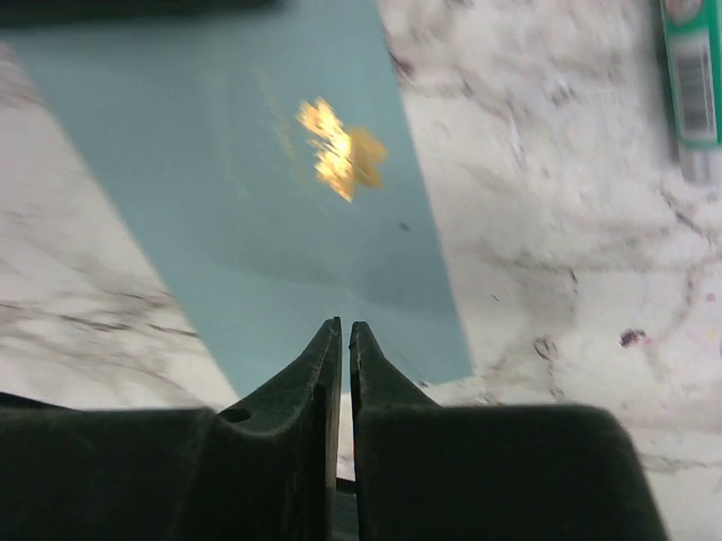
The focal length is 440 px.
The 3D distance between point [477, 179] and point [226, 291] comes to 4 in.
The scene depth at point [205, 351] is 8 in.
The distance between the lens and point [489, 222] is 6 in.
Point [569, 380] appears at a camera distance of 8 in.
The camera sees point [367, 255] at a depth of 6 in.
Of point [477, 179] and point [226, 291], the camera is farther from point [226, 291].
Seen from the camera, point [547, 395] lies at a depth of 8 in.
